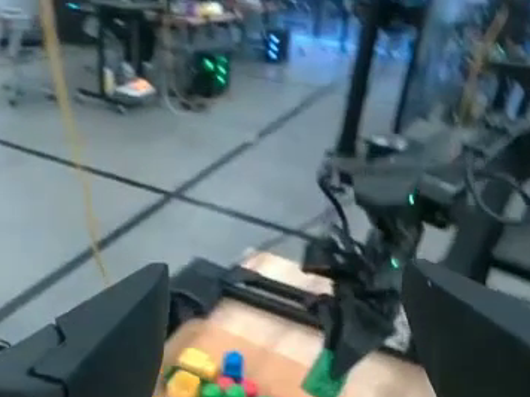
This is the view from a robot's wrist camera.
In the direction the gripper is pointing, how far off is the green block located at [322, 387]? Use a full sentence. Measured along the approach axis, the fingertips are short of the green block located at [322, 387] by 29.9 centimeters.
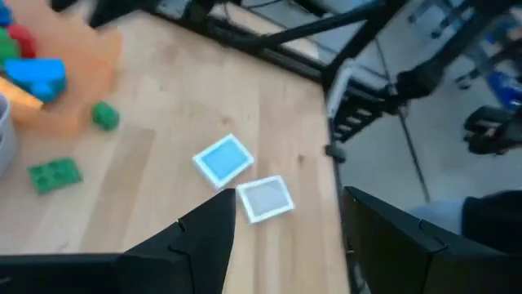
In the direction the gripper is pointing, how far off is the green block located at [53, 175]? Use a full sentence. Measured along the approach axis, the fingertips are short of the green block located at [53, 175] by 19.5 centimeters.
